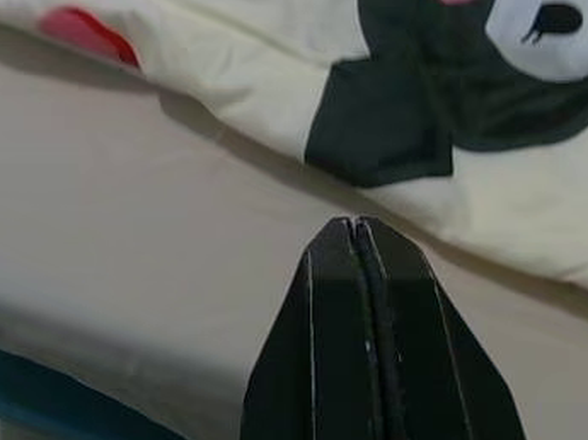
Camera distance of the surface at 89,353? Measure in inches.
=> 13 in
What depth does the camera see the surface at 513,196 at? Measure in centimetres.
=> 29 cm
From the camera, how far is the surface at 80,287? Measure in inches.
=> 13 in
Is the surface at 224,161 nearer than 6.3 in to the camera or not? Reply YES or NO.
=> NO
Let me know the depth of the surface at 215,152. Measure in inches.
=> 13 in
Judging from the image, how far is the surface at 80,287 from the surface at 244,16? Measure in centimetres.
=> 15 cm
